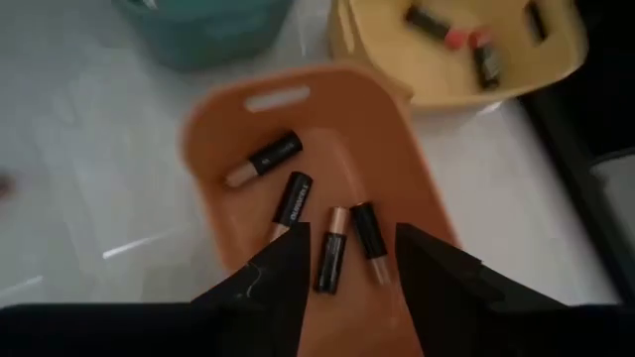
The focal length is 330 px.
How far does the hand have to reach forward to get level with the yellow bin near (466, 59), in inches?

7 inches

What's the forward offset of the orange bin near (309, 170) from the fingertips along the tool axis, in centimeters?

9 centimeters

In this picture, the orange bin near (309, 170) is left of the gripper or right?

Left

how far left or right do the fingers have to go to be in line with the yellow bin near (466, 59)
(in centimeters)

10 centimeters right

